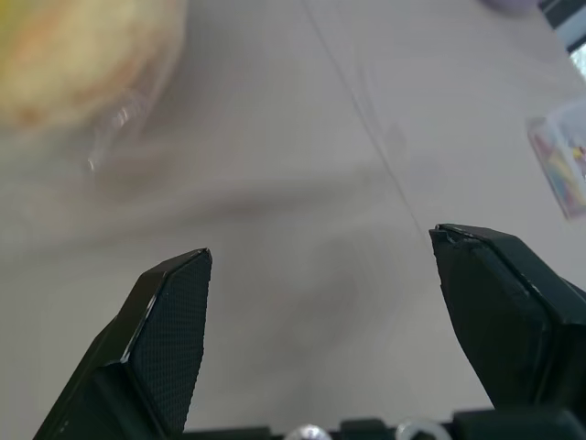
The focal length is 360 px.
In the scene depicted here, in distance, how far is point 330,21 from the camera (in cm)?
25.7

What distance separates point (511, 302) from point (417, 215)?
0.172 meters

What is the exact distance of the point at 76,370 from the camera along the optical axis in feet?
0.197

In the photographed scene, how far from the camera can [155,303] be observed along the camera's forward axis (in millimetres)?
69

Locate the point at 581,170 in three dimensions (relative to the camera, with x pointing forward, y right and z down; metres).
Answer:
(0.375, 0.309, -0.050)

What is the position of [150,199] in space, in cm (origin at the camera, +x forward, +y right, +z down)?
(15.4, -5.8, -0.8)

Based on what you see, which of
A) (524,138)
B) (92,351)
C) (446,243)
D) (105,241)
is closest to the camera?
(92,351)

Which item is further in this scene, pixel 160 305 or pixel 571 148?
pixel 571 148

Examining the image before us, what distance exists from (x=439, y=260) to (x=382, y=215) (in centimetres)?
11.9

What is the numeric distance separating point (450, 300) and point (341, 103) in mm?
172

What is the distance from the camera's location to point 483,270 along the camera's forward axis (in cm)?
7.2

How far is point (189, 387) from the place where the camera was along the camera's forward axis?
0.262 ft

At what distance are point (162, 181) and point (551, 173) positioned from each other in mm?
364

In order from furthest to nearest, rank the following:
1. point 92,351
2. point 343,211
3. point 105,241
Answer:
point 343,211, point 105,241, point 92,351

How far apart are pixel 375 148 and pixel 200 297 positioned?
174mm

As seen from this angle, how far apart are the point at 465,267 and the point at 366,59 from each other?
22.4cm

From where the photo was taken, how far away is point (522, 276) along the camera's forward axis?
0.065 meters

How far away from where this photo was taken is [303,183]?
196mm

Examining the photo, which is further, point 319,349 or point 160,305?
point 319,349

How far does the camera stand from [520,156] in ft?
1.089

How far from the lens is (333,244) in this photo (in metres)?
0.190

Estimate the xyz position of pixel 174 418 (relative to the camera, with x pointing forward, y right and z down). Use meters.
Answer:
(0.070, -0.022, 0.039)

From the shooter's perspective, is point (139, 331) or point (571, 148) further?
point (571, 148)
